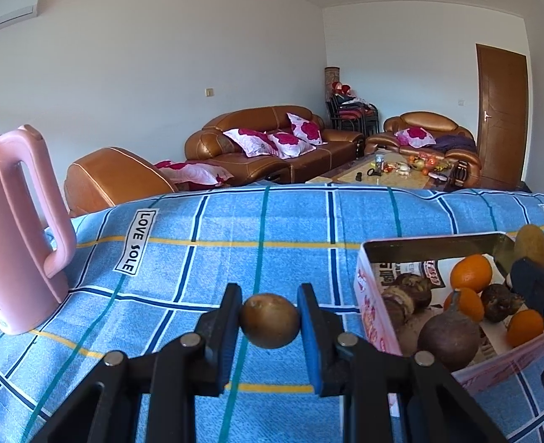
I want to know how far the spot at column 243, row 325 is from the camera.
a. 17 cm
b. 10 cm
b.
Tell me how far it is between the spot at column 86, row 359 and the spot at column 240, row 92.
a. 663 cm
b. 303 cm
b.
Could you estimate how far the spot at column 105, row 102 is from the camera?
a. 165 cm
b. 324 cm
a.
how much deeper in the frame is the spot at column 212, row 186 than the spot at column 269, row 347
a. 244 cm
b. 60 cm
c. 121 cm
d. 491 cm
c.
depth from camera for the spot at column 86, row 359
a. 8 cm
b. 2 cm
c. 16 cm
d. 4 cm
c.
